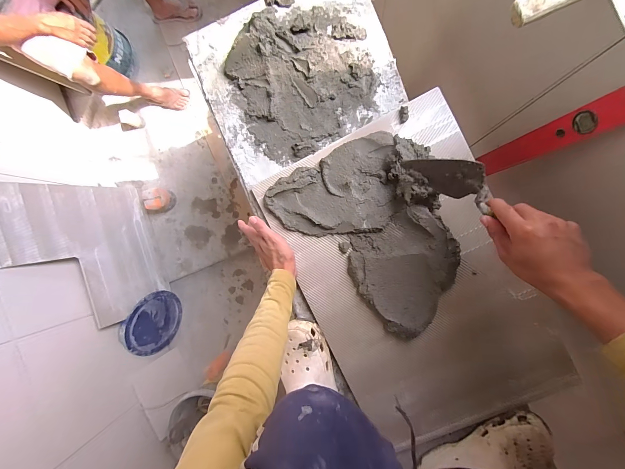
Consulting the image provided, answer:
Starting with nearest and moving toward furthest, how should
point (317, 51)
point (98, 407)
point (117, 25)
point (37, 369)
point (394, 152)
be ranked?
point (394, 152) < point (317, 51) < point (37, 369) < point (98, 407) < point (117, 25)

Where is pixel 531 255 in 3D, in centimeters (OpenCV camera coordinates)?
(26.9, 2.6, 34.9)

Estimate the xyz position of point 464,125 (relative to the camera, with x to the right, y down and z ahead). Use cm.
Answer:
(39.3, -28.1, 73.8)

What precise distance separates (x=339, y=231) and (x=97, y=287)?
112.0 cm

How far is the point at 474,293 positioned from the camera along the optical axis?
0.529 meters

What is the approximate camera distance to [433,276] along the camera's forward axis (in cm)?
51.8

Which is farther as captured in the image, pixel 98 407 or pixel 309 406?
pixel 98 407

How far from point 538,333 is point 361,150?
0.459 m

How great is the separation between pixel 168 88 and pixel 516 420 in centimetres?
176.7

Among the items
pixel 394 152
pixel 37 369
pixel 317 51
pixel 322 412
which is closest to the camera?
pixel 322 412

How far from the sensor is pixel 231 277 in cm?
141.6

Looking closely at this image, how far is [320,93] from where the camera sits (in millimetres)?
547

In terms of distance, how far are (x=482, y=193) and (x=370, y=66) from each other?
32.2 cm

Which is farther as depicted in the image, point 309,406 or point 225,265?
point 225,265

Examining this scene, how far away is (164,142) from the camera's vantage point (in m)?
1.495

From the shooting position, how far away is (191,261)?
140.9 centimetres

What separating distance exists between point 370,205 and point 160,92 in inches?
55.50

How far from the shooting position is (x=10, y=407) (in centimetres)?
85.7

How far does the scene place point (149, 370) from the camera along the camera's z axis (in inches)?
49.70

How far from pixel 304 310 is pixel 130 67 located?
5.683ft

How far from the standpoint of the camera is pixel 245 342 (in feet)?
1.407

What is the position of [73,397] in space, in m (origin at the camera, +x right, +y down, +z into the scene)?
(-0.848, 0.577, 1.023)

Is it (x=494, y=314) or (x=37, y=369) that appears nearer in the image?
(x=494, y=314)
